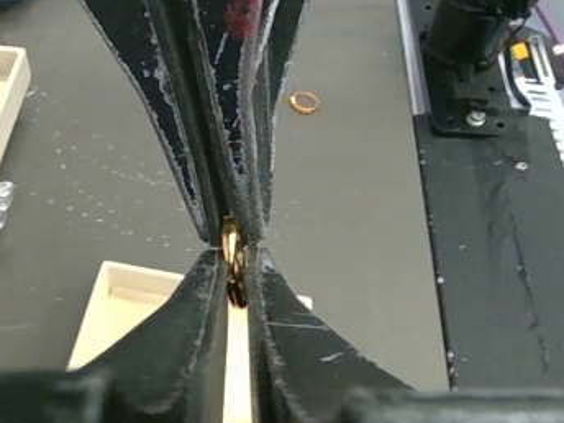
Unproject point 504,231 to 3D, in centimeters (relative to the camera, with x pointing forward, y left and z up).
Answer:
(47.8, -16.0, -1.4)

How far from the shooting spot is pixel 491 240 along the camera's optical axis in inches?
18.61

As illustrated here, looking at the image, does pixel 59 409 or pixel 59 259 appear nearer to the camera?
pixel 59 409

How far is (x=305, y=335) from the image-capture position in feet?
0.31

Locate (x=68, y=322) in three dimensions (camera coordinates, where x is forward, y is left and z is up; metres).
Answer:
(0.400, 0.136, -0.070)

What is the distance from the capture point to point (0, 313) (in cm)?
39.6

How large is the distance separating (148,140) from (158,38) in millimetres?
386

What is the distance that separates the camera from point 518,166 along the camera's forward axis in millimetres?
513

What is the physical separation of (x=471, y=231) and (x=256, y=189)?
37.0 centimetres

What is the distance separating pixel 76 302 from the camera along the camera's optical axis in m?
0.41

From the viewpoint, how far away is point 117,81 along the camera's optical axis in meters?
0.52

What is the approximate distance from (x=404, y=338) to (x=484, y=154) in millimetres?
176

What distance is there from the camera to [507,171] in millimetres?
510

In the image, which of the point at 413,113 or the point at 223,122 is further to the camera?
the point at 413,113

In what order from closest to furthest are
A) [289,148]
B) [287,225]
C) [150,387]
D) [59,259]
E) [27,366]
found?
[150,387] < [27,366] < [59,259] < [287,225] < [289,148]

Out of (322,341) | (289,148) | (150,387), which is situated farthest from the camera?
(289,148)

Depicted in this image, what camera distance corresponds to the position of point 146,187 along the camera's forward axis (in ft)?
1.52

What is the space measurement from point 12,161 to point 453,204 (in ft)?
1.08

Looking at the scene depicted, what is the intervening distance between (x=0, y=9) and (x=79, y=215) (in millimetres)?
238

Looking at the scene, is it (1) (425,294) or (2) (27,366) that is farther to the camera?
(1) (425,294)

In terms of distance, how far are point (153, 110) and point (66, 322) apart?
0.31 m

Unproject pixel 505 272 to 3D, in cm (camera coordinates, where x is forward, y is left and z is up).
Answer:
(45.8, -15.4, -4.2)

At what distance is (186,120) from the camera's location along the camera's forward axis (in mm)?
122
